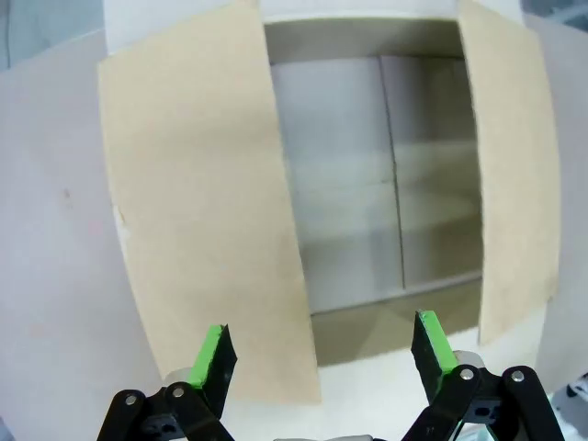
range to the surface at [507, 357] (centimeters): 26
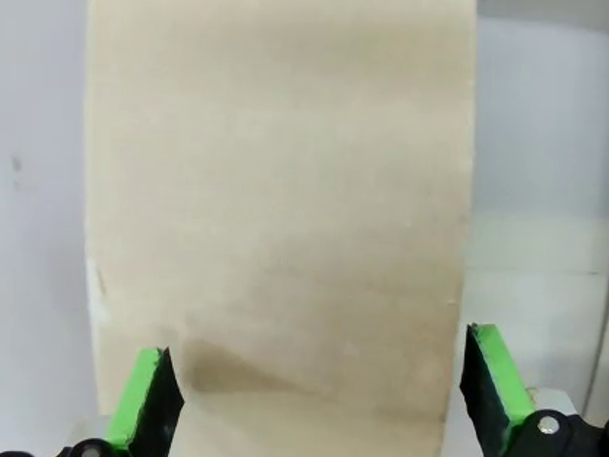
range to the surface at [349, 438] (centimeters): 13
